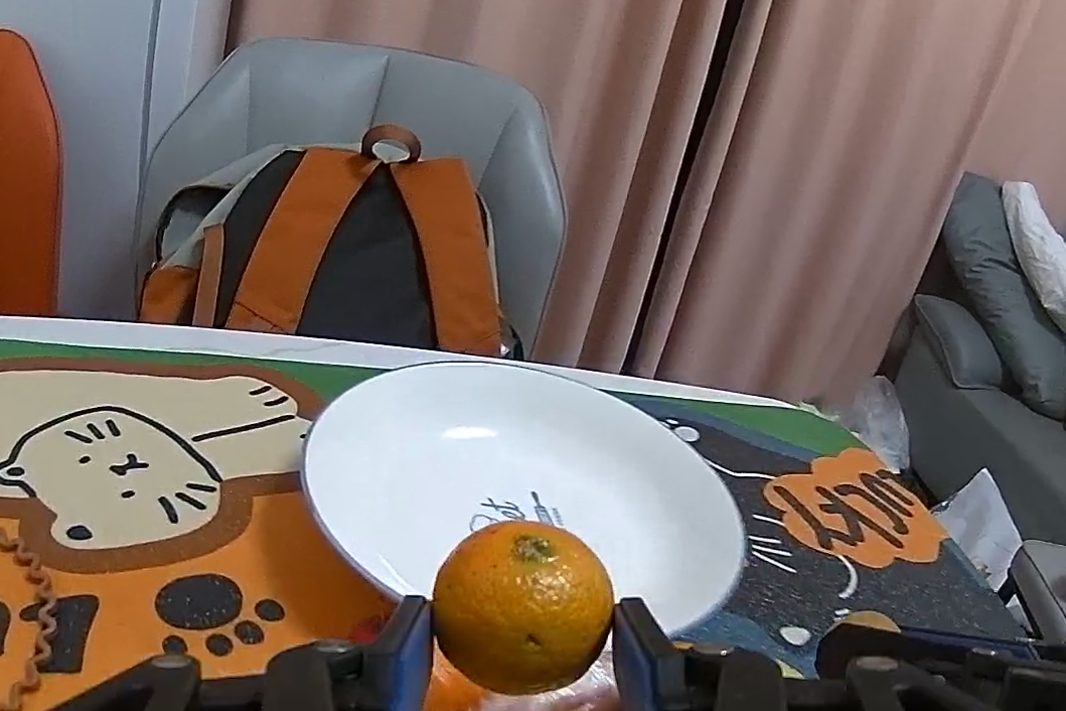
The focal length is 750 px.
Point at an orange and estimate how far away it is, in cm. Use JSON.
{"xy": [520, 594], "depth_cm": 13.8}
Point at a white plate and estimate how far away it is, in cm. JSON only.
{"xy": [425, 453], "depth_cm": 37.7}
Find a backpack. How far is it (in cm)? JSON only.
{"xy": [308, 240], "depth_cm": 67.1}
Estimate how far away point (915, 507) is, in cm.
48.4
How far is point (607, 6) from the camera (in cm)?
131.6
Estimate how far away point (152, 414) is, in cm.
37.3
